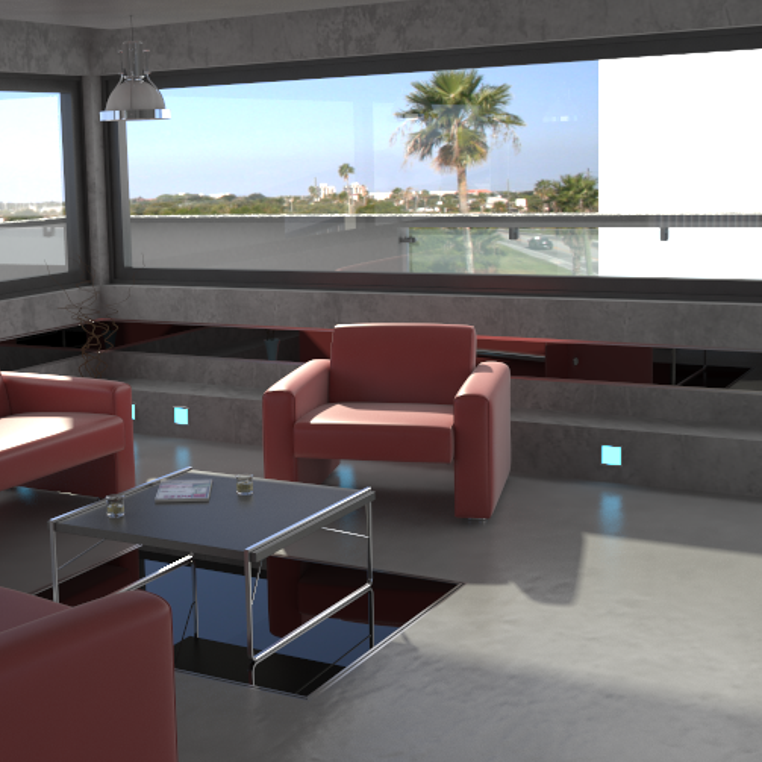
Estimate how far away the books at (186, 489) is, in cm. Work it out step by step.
Opposite edges: (156, 490), (210, 490)
Physical span: about 23.5 cm
Apparent span = 210 - 156 = 54 px
Focal length: about 1340 px
Depth = focal length * physical span / apparent span = 1340 * 23.5 / 54 = 583.1 cm
